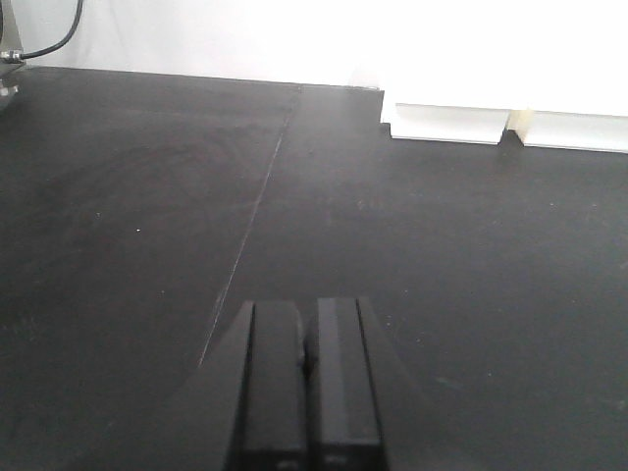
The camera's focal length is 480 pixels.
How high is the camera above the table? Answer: 9.4 in.
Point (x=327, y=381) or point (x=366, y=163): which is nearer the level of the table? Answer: Point (x=366, y=163).
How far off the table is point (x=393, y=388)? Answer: 6.8 in.
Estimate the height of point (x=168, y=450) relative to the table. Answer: 7.0 in.
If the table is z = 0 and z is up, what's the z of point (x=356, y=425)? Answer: 6.9 in.
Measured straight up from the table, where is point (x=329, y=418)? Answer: 6.8 in.
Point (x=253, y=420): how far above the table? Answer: 6.8 in.
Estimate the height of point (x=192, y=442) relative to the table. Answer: 7.0 in.
